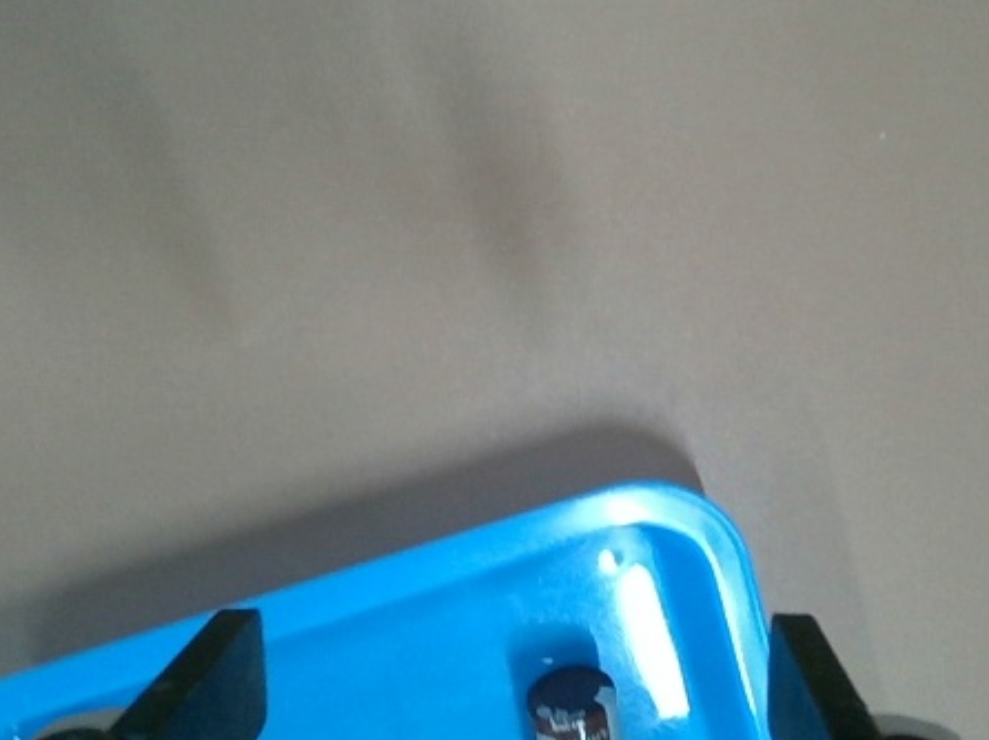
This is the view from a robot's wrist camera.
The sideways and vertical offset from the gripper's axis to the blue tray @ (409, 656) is 4.3 centimetres to the left and 5.5 centimetres down.
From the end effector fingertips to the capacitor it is 12.2 centimetres.
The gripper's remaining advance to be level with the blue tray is 11.6 centimetres.
